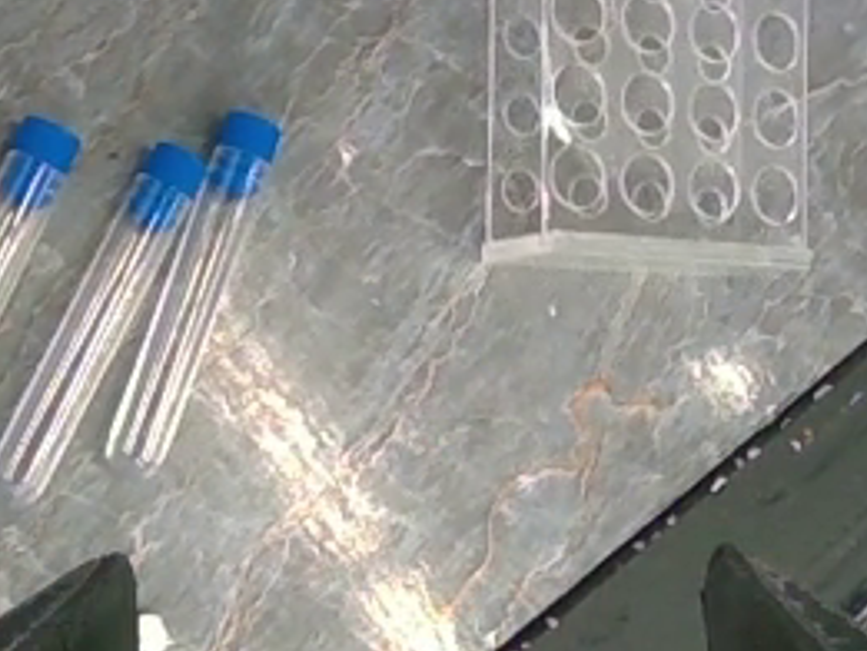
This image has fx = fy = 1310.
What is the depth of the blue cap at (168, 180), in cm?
28.4
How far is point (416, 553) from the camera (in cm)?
31.9
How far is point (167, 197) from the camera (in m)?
0.280
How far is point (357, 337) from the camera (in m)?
0.311
